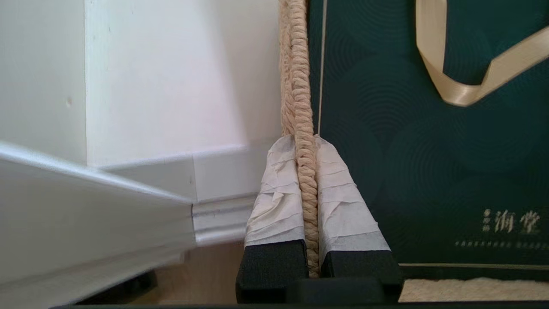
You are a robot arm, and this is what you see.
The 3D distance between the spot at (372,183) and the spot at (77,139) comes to 274mm.
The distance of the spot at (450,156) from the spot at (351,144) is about 76mm.
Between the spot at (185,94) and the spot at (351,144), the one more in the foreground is the spot at (351,144).
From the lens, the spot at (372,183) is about 196mm away.
